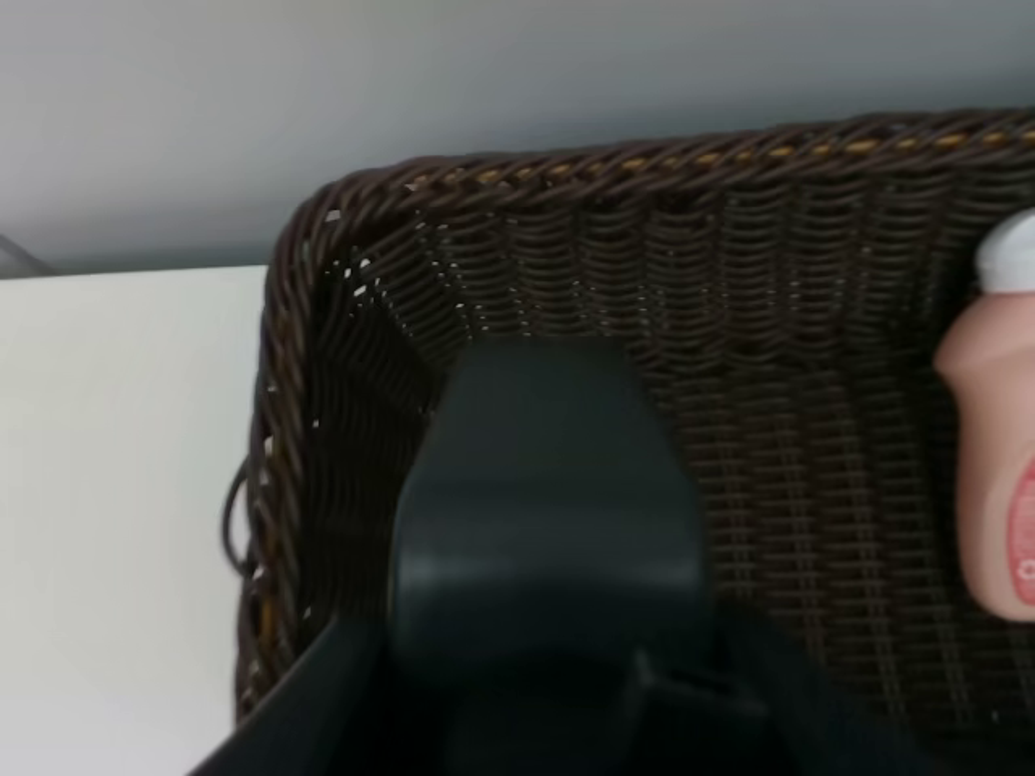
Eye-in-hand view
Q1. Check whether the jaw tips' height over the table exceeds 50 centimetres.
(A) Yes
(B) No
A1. B

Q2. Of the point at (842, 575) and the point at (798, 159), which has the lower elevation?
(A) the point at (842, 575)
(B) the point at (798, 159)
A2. A

